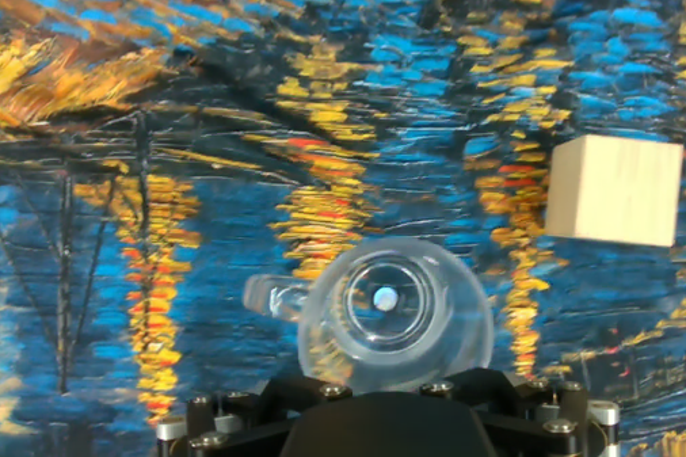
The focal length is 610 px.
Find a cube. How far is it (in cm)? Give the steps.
Location: (616, 174)
Edges: (549, 183), (678, 196)
Size in the image = √((678 − 549)² + (196 − 183)²) = 130 px
True size ≈ 8.0 cm
Distance from the camera = focal length × true size / size in the image = 610 × 8.0 / 130 = 37.5 cm
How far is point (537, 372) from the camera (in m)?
0.420
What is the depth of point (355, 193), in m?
0.412
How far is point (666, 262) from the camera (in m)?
0.425
